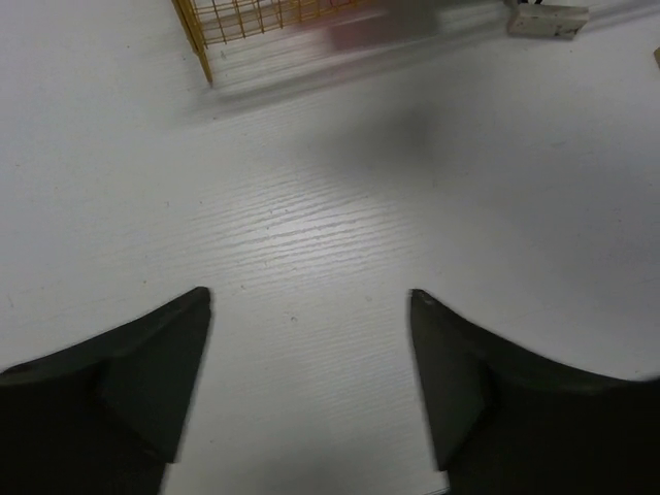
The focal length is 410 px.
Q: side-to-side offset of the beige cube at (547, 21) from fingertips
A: right by 0.177 m
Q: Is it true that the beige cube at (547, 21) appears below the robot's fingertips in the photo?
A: no
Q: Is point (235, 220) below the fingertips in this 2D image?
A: no
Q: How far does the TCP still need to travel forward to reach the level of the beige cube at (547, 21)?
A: approximately 0.252 m
